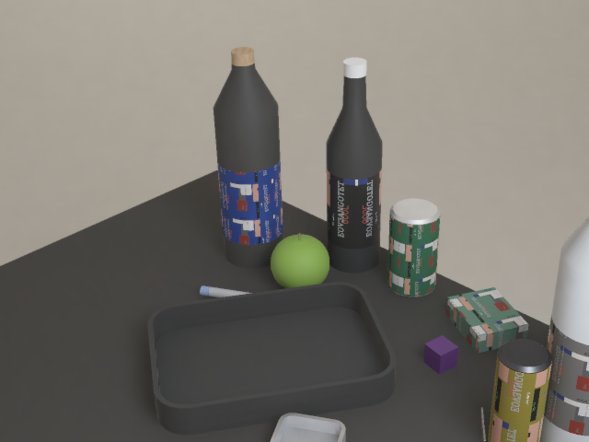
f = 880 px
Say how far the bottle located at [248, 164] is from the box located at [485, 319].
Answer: About 37.0 centimetres apart.
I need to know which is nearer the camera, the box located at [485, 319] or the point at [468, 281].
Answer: The closer one is the box located at [485, 319].
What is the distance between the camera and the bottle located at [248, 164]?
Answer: About 118.4 centimetres.
